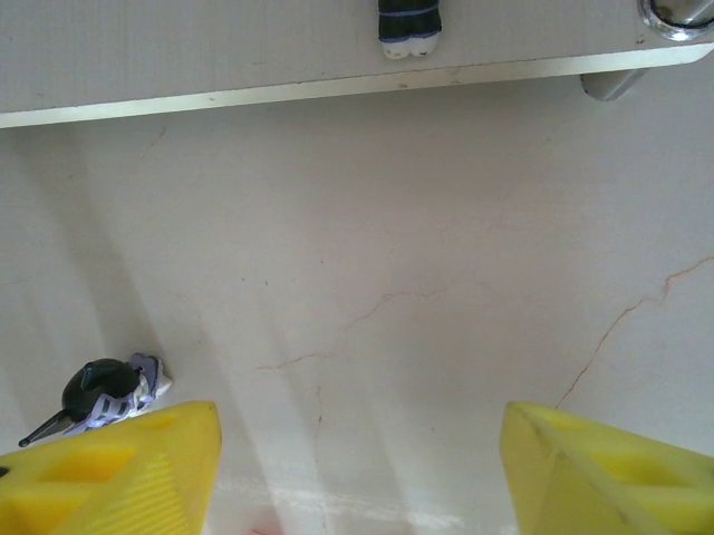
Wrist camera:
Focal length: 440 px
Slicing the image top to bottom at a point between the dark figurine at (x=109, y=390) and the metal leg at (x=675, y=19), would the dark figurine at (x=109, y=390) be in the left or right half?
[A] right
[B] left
B
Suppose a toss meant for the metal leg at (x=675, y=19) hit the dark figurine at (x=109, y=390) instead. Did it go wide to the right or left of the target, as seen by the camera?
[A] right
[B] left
B
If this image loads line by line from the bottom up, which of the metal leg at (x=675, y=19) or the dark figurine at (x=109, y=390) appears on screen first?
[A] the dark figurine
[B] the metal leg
A
